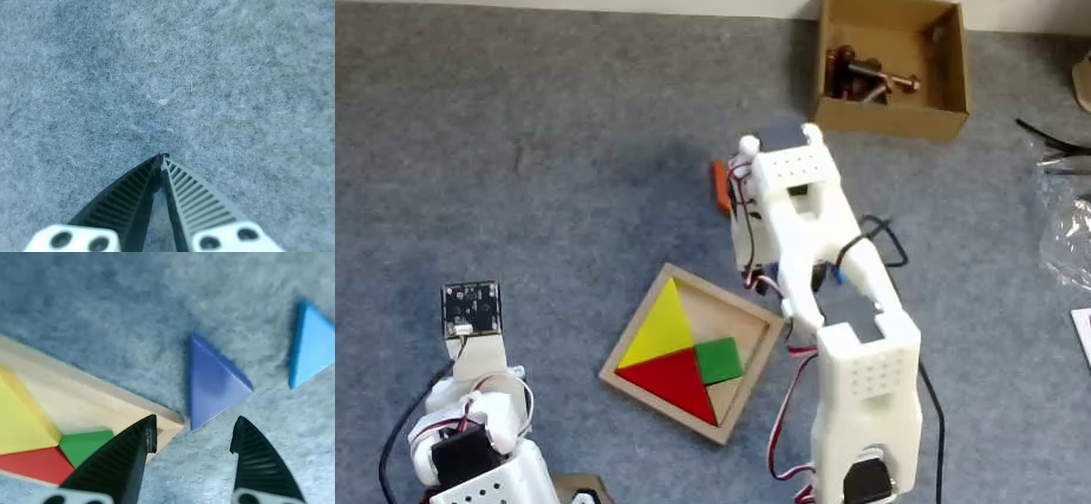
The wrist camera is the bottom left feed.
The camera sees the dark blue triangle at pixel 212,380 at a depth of 12.4 centimetres.
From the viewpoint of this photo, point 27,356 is 11.6 centimetres away.
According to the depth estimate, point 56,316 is 11.0 centimetres from the camera.
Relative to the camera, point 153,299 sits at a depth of 10.6 centimetres.
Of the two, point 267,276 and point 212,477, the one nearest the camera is point 267,276.
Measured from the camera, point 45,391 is 13.6 centimetres away.
